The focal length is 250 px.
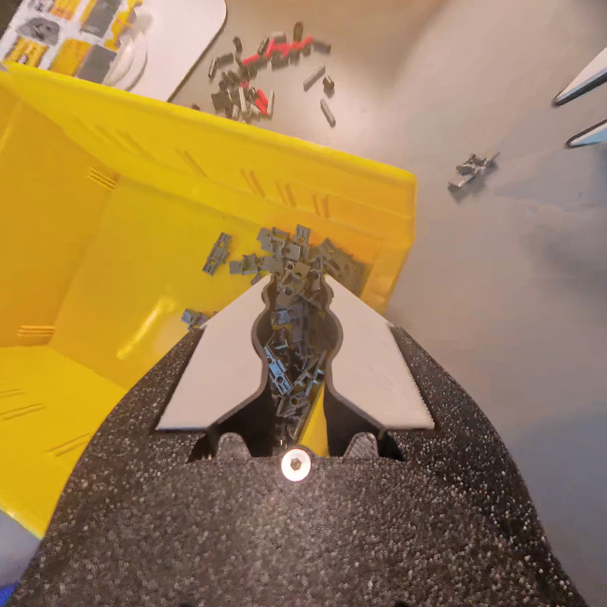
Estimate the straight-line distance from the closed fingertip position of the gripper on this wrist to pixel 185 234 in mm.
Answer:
143

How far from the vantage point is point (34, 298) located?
232 millimetres

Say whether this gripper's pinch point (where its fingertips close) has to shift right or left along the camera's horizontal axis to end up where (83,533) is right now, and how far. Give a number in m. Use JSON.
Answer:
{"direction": "left", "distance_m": 0.040}

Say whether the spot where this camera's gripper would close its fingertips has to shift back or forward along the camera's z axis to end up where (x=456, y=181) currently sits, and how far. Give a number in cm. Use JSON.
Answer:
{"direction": "forward", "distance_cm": 4.2}

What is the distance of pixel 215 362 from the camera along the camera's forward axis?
80mm

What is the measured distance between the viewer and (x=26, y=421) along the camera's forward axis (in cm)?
16.3

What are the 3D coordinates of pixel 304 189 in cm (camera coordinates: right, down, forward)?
(0.0, -6.4, 14.3)

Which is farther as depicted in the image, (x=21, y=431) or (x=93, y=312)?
(x=93, y=312)

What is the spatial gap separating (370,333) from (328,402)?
0.031m

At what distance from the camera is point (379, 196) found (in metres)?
0.122

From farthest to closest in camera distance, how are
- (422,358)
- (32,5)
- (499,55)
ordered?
(32,5) > (499,55) > (422,358)

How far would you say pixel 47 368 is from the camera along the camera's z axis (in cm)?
21.9

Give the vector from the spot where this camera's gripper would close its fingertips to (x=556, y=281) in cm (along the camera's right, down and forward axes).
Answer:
(17.8, -0.1, 2.7)

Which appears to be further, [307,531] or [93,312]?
[93,312]

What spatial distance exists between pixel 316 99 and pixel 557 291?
243 mm

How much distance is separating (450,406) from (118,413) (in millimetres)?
87

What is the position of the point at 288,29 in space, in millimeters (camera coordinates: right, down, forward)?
(-14, -253, 235)

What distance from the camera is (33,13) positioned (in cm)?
29.7

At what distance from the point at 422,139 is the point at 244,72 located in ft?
0.569

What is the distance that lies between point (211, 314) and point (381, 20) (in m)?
0.294

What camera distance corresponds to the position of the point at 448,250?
0.637 ft

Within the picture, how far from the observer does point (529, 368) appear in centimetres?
17.8

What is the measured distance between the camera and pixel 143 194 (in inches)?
9.61

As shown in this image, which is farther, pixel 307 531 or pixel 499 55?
pixel 499 55

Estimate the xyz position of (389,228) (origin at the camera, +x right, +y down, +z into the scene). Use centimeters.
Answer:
(4.8, -4.2, 14.4)

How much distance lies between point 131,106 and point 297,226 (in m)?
0.113

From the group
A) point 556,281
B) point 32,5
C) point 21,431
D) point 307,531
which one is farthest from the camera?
point 32,5
